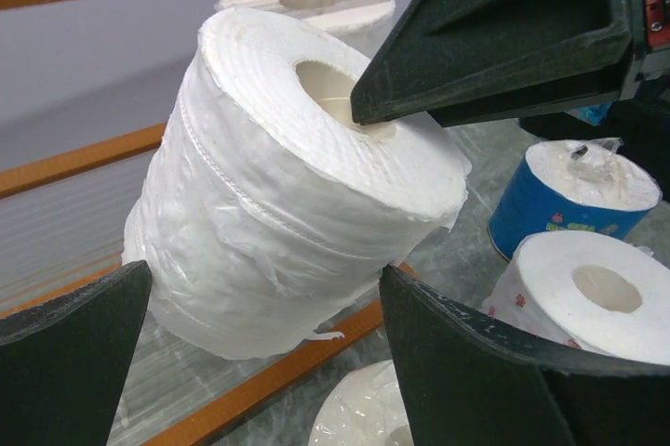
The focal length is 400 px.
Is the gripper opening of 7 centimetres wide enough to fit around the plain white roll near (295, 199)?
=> no
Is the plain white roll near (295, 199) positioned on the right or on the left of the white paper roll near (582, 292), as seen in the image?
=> left
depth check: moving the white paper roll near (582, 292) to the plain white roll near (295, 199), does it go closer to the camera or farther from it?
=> closer
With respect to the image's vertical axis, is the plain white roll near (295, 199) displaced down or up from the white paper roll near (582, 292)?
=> up
